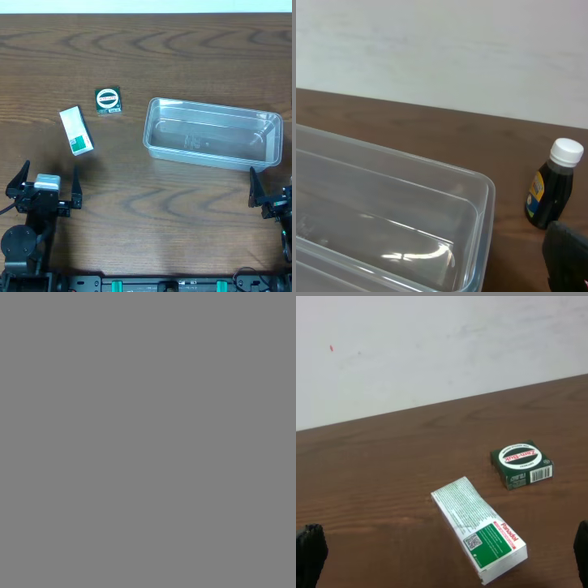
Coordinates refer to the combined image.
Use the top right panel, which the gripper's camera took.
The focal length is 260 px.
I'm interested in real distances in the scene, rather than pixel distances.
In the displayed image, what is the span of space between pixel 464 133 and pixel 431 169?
0.875ft

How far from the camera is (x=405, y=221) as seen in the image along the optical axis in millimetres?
306

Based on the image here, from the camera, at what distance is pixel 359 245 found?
27.8cm

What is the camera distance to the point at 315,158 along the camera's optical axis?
27.8cm

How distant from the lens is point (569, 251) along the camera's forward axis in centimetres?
8.5

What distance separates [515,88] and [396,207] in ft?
1.273

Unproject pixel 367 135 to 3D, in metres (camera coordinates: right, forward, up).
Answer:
(-0.135, 0.464, 0.020)

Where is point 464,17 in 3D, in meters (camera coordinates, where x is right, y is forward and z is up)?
(0.041, 0.504, 0.244)

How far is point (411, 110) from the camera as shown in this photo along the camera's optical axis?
22.55 inches

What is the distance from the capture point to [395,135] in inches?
18.69

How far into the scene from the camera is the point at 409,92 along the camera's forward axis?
23.34 inches

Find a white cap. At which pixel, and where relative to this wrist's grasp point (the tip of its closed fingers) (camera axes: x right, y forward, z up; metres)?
(567, 152), offset (0.141, 0.198, 0.028)

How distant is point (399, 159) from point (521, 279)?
17.2cm

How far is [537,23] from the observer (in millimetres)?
501

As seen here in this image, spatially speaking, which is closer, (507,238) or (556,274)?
(556,274)

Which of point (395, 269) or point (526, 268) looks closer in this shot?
point (395, 269)

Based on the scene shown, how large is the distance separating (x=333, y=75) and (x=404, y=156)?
0.435 m

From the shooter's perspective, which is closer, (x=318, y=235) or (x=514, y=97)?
(x=318, y=235)
